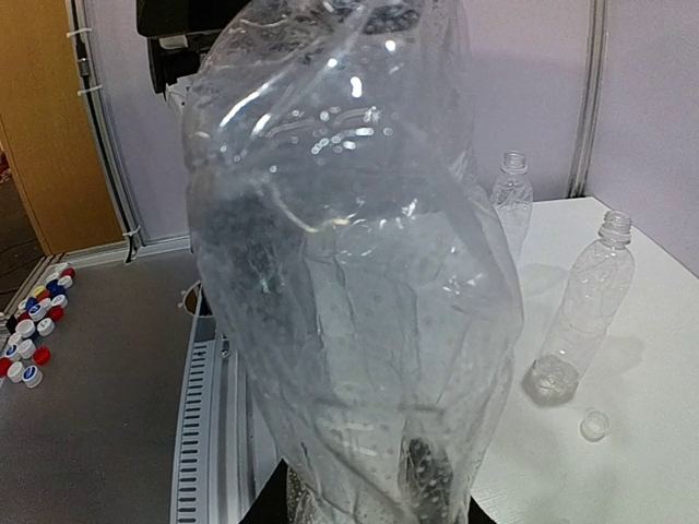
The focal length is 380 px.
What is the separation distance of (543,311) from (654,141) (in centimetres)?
46.6

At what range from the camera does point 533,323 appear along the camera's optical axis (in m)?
0.45

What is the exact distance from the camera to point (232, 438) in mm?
351

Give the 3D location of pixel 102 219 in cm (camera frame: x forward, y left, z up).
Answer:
(118.3, 87.8, 15.8)

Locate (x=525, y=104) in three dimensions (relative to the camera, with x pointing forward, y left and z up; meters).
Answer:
(0.669, -0.383, 0.329)

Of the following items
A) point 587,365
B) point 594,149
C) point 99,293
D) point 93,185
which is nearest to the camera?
point 587,365

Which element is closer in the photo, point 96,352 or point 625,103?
point 96,352

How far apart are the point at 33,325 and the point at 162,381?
0.30 meters

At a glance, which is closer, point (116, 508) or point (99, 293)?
point (116, 508)

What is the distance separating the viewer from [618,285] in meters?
0.27

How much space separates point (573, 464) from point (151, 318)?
576 millimetres

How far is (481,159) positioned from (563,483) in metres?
0.63

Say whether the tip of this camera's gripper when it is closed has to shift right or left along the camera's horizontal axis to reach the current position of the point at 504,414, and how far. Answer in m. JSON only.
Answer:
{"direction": "right", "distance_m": 0.168}

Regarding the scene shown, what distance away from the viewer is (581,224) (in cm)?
64.6

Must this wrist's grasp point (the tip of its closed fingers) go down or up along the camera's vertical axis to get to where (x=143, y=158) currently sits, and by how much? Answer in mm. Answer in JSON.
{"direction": "up", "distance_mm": 244}

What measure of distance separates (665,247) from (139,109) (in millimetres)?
1035

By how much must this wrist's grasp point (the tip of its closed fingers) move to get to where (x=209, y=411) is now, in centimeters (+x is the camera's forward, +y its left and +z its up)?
(28.6, 15.0, -11.4)

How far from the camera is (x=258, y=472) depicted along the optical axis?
1.049 feet

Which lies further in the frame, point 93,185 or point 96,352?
point 93,185

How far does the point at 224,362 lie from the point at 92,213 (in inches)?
43.31

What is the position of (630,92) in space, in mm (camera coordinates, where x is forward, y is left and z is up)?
(562, -600, 354)

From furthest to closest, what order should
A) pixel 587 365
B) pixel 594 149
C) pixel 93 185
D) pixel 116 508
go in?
pixel 93 185 → pixel 594 149 → pixel 587 365 → pixel 116 508

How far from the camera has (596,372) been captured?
0.37 m

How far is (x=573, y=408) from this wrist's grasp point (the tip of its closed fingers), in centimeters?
36.5

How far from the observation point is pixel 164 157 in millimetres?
618

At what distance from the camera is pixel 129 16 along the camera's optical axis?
1.536 feet

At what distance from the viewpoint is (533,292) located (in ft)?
1.64
